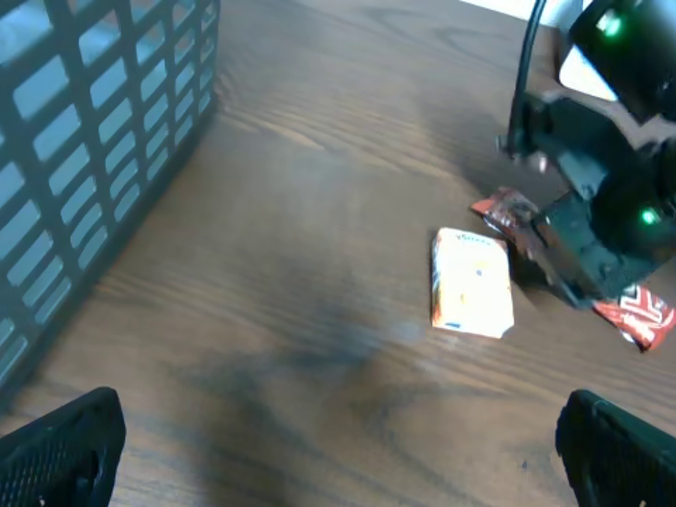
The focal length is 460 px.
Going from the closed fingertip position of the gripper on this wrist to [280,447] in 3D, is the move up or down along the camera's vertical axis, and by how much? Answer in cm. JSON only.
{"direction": "down", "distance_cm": 7.9}

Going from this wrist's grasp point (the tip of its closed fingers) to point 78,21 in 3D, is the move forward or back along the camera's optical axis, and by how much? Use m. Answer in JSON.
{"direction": "forward", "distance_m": 0.074}

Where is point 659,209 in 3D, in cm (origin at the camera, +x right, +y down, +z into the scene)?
(16.9, -2.3, 23.7)

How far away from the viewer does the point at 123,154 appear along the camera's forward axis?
0.24 meters

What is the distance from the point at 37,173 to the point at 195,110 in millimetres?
157

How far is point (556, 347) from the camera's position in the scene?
33.6 cm

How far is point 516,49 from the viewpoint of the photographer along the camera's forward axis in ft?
1.78

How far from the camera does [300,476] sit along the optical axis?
259 millimetres

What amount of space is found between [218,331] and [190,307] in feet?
0.08

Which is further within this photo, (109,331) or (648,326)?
(648,326)

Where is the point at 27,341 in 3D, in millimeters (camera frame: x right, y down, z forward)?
(-161, 46, 236)

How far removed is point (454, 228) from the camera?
348mm

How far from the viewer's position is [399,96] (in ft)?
1.49

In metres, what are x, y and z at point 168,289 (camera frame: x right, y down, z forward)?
(-0.112, 0.024, 0.303)

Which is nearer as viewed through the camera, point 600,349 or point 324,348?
point 324,348

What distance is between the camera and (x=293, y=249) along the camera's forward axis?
33.7cm

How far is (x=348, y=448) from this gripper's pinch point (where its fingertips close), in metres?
0.20

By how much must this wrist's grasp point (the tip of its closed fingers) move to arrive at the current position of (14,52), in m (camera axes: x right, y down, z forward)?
(-0.105, -0.099, 0.053)

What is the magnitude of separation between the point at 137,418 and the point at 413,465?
6.45 inches

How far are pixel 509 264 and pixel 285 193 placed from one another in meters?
0.19

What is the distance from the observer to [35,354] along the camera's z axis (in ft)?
0.84

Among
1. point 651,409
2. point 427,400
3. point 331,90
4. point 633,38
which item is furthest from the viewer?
point 331,90

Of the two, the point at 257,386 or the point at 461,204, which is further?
the point at 461,204

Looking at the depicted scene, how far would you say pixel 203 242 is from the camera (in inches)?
12.84

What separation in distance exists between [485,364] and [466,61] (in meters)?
0.35

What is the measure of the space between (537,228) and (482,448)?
0.14m

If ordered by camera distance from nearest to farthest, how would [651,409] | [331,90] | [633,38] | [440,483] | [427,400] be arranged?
1. [633,38]
2. [440,483]
3. [427,400]
4. [651,409]
5. [331,90]
